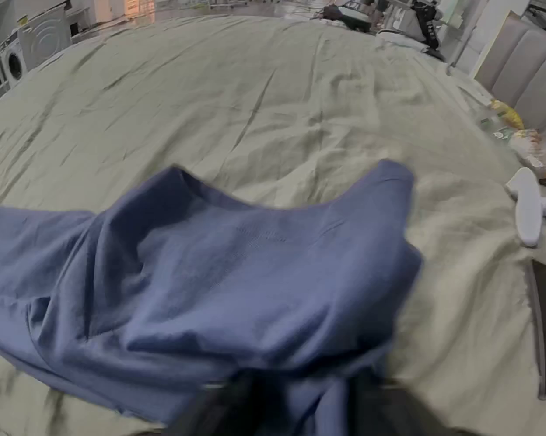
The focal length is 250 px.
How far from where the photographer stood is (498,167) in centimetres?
28.7

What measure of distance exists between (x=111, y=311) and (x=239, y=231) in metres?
0.093

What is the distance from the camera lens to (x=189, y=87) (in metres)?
0.313

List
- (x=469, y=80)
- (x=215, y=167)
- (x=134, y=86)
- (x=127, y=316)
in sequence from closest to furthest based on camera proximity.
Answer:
(x=127, y=316), (x=215, y=167), (x=134, y=86), (x=469, y=80)

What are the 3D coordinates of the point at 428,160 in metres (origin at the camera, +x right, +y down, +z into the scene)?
(0.182, -0.077, 0.258)

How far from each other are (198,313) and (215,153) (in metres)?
0.157

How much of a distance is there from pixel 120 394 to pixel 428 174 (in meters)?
0.329

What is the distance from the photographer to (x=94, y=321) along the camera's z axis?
0.387 feet

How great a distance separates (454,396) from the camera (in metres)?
0.109

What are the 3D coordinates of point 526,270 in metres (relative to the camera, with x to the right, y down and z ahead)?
(0.289, 0.044, 0.178)

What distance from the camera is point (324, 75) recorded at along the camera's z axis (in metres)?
0.367

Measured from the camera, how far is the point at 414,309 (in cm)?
14.9

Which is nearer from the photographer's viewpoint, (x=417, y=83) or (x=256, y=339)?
(x=256, y=339)

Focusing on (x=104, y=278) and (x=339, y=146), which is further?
(x=339, y=146)

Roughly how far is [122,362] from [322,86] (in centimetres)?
38.8

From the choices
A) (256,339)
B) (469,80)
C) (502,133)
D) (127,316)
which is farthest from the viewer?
(469,80)

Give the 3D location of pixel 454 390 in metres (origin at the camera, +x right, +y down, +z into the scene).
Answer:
(0.126, 0.117, 0.111)

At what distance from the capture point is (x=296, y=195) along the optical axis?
0.665ft

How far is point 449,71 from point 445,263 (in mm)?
854

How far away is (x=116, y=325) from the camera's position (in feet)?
0.386

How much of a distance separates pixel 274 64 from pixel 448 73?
2.108 feet

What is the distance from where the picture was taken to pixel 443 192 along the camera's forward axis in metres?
0.227
